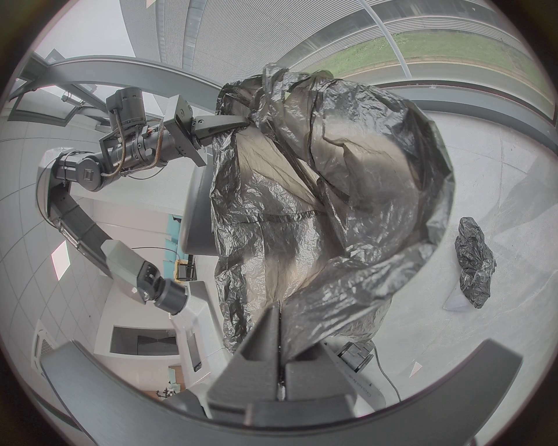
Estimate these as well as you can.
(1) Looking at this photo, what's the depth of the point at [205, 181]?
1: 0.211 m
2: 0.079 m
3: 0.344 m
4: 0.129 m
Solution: 3
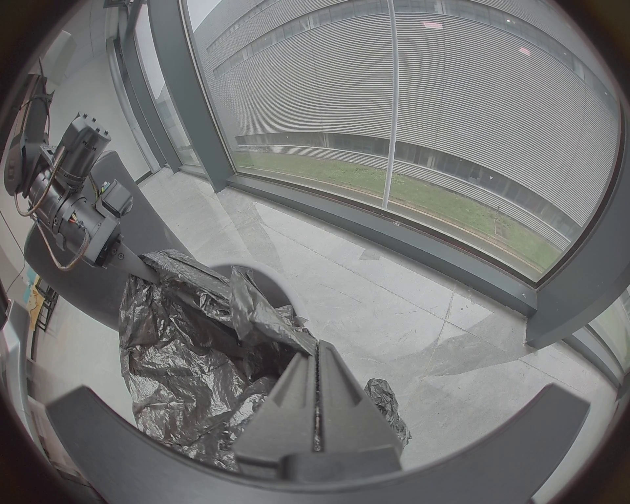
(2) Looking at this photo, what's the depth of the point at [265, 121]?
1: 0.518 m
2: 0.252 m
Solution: 1
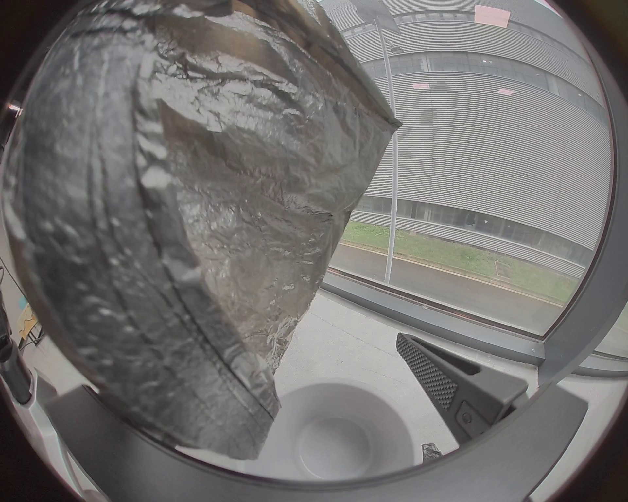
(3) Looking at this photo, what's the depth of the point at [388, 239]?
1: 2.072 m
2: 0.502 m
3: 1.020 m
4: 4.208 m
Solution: 2
